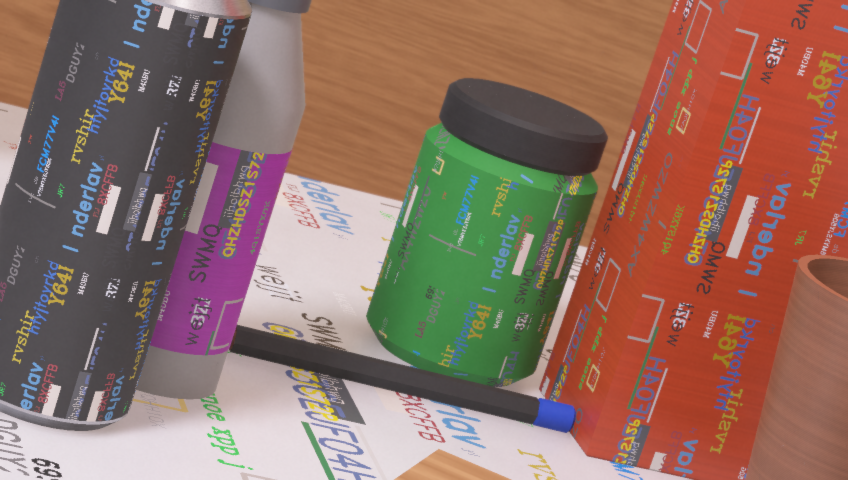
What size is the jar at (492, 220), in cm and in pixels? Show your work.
Physical size ≈ 10.5 cm
Edge pixels: (442, 373), (534, 92)
Apparent size = sqrt((534 - 442)^2 + (373 - 92)^2) = 296 px
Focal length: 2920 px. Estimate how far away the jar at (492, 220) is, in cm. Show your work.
Depth = focal length * physical size / apparent size = 2920 * 10.5 / 296 = 103.6 cm
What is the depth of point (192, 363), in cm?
89.8
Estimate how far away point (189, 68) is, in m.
0.81
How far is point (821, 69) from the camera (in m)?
0.95
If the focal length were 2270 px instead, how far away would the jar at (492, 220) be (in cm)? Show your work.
Depth = focal length * physical size / apparent size = 2270 * 10.5 / 296 = 80.5 cm
